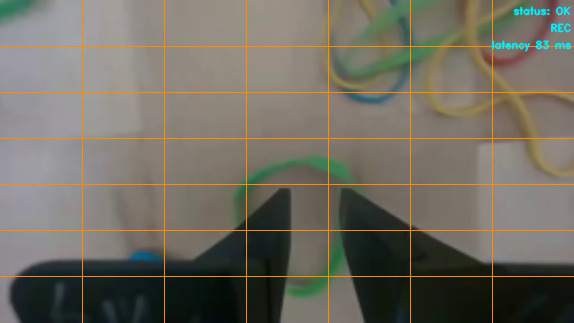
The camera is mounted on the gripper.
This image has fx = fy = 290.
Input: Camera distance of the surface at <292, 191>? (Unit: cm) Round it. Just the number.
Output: 13
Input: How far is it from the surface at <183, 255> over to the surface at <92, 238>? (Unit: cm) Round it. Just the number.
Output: 4
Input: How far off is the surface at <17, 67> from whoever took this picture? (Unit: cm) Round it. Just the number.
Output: 13
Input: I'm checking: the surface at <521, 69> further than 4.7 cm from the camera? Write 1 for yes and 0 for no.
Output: 1
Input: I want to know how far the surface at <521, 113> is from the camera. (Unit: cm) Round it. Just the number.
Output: 12
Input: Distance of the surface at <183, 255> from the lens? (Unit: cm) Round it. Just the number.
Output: 13
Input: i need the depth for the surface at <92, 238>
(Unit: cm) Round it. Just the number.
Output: 13
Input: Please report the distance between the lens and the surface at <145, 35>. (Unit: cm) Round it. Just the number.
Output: 12
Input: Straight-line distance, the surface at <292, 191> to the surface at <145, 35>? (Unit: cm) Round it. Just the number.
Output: 9
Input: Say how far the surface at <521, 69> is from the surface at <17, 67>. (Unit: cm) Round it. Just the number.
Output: 21
